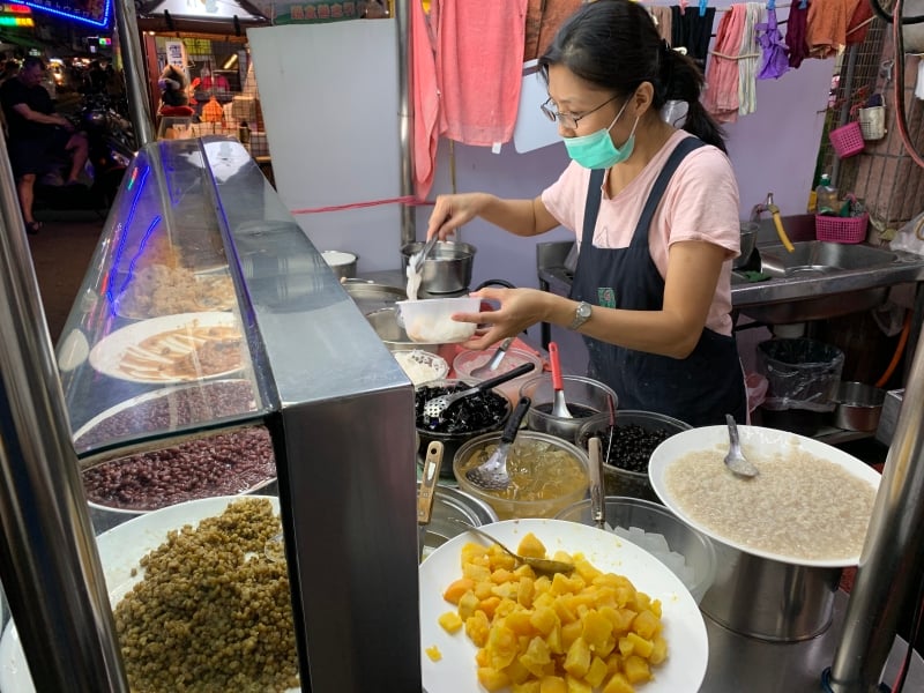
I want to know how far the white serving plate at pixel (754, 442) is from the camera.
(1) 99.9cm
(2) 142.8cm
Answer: 2
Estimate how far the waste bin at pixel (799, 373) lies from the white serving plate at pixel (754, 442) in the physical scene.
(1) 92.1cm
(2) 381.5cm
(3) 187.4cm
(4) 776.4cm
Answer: 3
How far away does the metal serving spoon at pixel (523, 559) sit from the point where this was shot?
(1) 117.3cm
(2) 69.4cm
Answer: 1
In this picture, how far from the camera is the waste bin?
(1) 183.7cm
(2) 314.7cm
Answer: 2
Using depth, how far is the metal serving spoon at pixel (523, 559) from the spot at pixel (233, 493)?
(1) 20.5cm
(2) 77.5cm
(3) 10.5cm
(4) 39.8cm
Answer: 4
